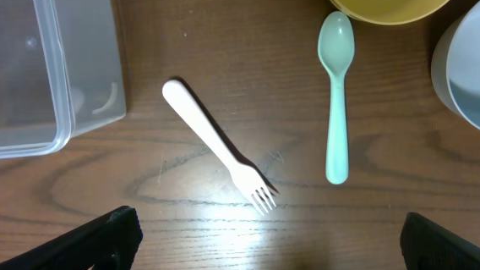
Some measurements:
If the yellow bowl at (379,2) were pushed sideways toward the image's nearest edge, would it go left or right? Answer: Right.
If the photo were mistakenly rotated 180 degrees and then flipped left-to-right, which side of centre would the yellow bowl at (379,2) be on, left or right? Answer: Right.
